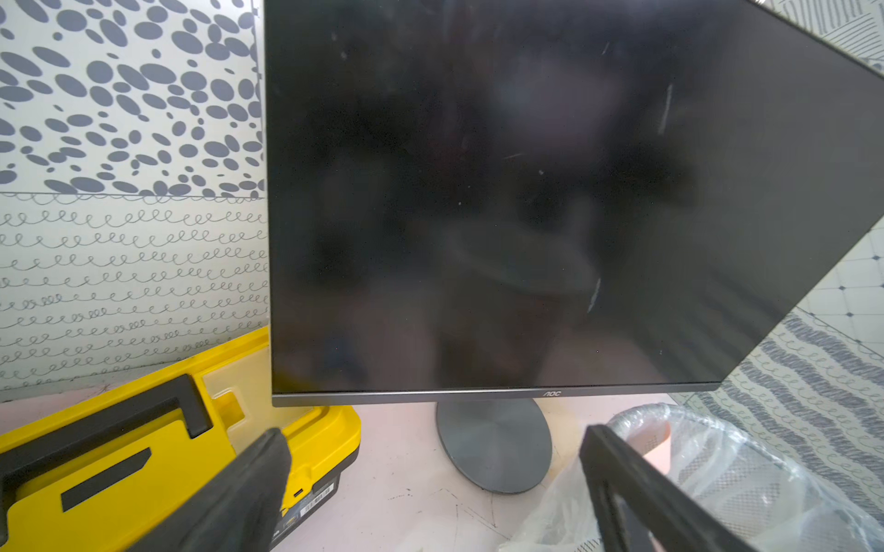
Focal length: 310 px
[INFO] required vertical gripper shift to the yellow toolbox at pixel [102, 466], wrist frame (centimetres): 14.3 down
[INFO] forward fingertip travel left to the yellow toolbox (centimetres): 8.4
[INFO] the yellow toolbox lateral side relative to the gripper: left
